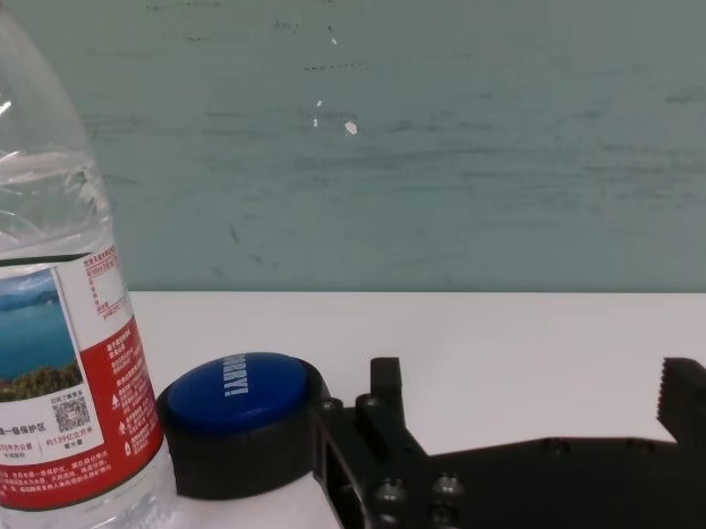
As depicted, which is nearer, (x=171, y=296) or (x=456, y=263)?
(x=456, y=263)

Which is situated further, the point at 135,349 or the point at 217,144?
the point at 217,144

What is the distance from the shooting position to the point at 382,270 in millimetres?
513

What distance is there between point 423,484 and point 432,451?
8.35 inches

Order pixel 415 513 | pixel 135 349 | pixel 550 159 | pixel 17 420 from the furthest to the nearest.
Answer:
pixel 550 159 → pixel 135 349 → pixel 17 420 → pixel 415 513

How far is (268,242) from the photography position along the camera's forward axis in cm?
53.4

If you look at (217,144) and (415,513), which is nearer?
(415,513)

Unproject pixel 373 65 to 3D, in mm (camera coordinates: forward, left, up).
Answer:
(465, -14, 134)

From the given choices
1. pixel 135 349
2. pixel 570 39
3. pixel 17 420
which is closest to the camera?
pixel 17 420

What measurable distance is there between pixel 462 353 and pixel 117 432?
0.715 feet

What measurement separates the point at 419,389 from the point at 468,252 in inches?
5.90

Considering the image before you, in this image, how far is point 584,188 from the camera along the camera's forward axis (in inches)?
17.78

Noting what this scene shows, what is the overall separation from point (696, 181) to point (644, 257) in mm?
58

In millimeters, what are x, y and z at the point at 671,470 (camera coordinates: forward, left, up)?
(113, -53, -34)

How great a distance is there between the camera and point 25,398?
225 mm

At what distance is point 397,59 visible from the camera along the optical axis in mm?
459

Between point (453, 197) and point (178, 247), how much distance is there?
9.01 inches

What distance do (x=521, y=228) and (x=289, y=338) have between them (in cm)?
17.6

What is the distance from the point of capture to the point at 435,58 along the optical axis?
45.2cm

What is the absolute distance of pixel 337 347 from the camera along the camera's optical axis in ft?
1.419

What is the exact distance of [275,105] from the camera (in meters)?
0.495

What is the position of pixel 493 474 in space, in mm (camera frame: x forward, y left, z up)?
(112, -23, -34)

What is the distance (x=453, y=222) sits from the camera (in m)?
0.485
